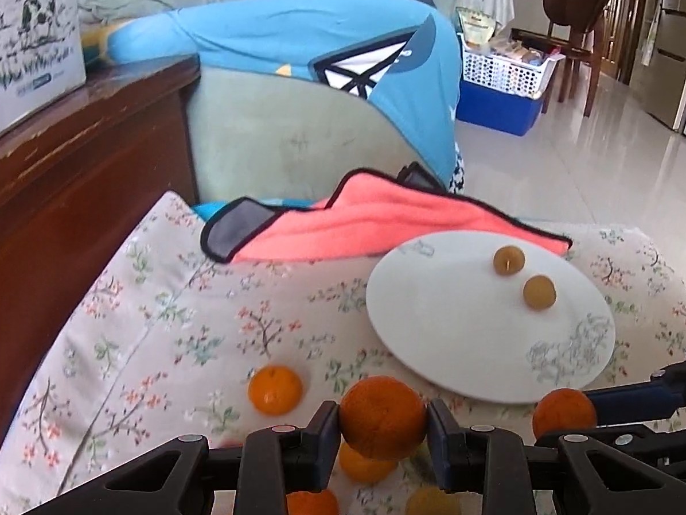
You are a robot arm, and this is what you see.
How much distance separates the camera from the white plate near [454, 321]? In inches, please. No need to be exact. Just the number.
13
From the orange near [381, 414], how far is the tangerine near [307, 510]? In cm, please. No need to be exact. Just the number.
10
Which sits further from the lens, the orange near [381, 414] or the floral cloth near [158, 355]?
floral cloth
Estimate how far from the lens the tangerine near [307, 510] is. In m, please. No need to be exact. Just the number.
0.19
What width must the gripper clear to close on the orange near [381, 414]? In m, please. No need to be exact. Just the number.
0.03
